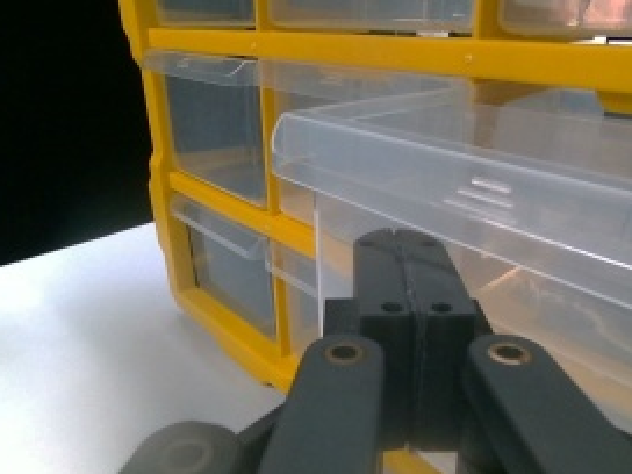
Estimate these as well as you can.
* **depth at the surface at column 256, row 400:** 12.6 inches.
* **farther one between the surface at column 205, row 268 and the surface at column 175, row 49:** The surface at column 205, row 268.
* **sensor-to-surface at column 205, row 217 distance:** 13.3 inches.
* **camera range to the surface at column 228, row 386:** 13.2 inches.
